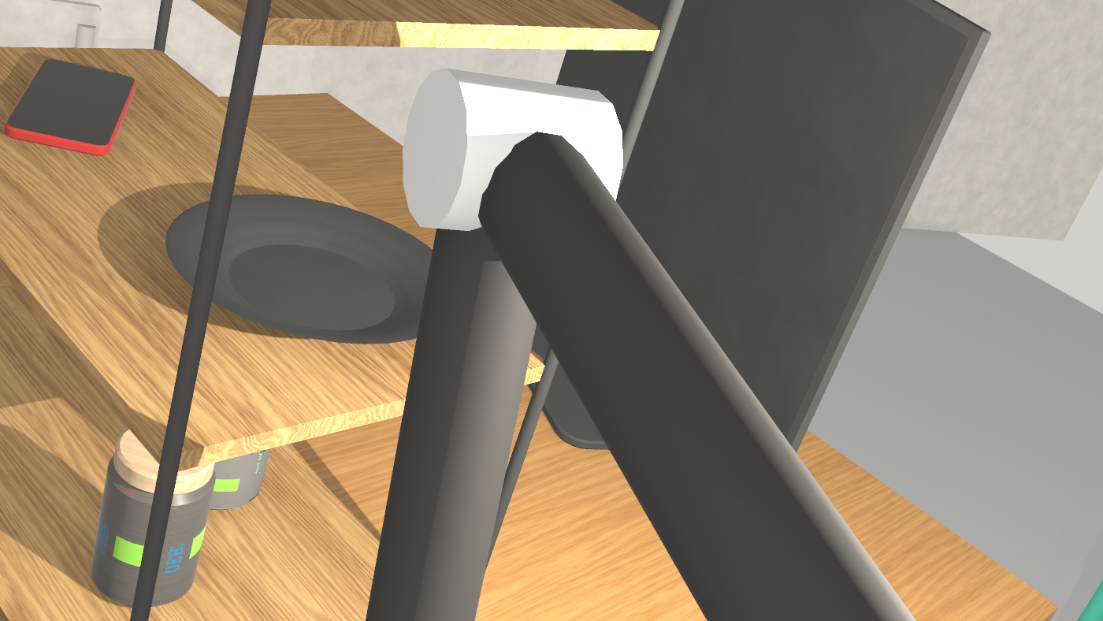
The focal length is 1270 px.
> How far does the jar seen at (132,521) lie from the point of view of this shot?
A) 229 mm
B) 1532 mm
C) 431 mm
D) 813 mm
D
> The phone seen at (72,108) — depth?
A) 470 mm
B) 932 mm
B
> need distance the phone seen at (72,108) to the plate seen at (310,268)
A) 65 mm
B) 127 mm
C) 33 mm
D) 247 mm
D
> What's the straight distance from the jar seen at (132,521) over to the spot at pixel (277,528)?
A) 164 mm
B) 283 mm
A
> Which has the larger depth value, the plate seen at (310,268) or the monitor seen at (778,172)?
A) the monitor
B) the plate
A
> Give me the depth of the spot at pixel (525,393).
A) 1265 mm
B) 844 mm
A
